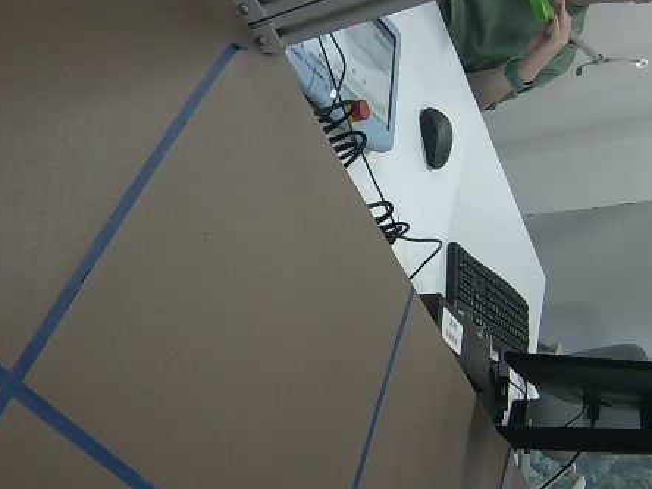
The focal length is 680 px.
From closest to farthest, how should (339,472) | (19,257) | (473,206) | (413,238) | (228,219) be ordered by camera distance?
(19,257) < (228,219) < (339,472) < (413,238) < (473,206)

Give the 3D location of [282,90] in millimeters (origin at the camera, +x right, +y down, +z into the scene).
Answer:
(-42, -147, 652)

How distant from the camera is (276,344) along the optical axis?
60.6 cm

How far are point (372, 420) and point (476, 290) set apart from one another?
621 mm

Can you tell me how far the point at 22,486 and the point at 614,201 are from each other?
2.243m

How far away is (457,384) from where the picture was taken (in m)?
0.953

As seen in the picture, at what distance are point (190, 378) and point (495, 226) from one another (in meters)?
1.099

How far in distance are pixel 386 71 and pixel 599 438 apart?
2.313ft

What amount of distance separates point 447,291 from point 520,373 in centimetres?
20.2

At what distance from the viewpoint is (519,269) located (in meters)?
1.612

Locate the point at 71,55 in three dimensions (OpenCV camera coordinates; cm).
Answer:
(-16.7, -12.5, 44.2)

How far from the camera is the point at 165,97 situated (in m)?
0.514

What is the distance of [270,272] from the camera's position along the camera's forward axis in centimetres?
61.0

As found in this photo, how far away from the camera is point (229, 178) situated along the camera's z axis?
0.571 metres

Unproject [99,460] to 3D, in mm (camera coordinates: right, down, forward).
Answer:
(-145, 138, 431)

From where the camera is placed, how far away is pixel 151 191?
0.493m

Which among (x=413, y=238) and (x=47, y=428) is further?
(x=413, y=238)

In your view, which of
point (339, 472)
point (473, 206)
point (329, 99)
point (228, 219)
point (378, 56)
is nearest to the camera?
point (228, 219)

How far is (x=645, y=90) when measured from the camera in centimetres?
252.8

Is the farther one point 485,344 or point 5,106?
point 485,344

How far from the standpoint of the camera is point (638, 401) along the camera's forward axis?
1143 mm

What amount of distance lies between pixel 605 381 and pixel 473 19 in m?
0.831

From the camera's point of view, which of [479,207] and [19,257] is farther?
[479,207]
